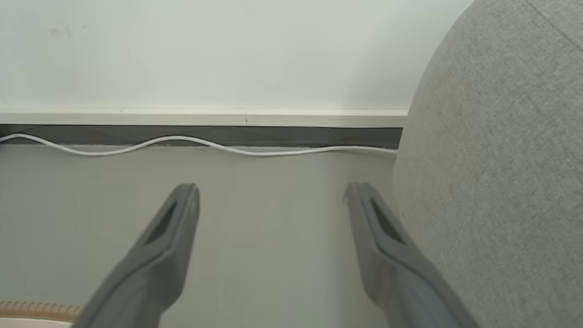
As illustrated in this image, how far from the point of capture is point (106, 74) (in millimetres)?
491

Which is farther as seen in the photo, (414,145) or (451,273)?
(414,145)

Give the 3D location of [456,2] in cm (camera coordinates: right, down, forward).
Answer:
(17.6, -17.4, 42.1)

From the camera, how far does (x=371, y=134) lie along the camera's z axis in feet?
1.771

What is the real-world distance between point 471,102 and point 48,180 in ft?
1.755

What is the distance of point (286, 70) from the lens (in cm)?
48.5

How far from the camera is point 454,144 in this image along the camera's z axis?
24.0 centimetres

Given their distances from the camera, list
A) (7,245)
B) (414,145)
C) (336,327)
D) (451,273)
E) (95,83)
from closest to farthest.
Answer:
(451,273) < (414,145) < (336,327) < (7,245) < (95,83)

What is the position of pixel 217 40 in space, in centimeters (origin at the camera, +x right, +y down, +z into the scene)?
(-9.0, -15.1, 45.6)

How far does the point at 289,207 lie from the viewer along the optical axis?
1.561 ft

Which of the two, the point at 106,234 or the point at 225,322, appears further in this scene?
the point at 106,234

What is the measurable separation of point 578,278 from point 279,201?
359 mm

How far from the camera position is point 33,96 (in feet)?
1.694

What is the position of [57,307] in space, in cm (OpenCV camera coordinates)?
(-16.6, 10.2, 25.4)

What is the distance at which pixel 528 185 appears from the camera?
0.176 m

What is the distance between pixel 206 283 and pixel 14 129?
41.1cm

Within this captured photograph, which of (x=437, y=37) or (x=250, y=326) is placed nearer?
(x=250, y=326)

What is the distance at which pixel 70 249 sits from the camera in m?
0.435

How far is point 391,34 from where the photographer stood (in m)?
0.449

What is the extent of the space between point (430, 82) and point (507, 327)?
18.2 centimetres

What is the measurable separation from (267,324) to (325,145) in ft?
0.869

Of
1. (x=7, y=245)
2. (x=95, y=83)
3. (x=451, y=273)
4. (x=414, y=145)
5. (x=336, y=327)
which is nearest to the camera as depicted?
(x=451, y=273)
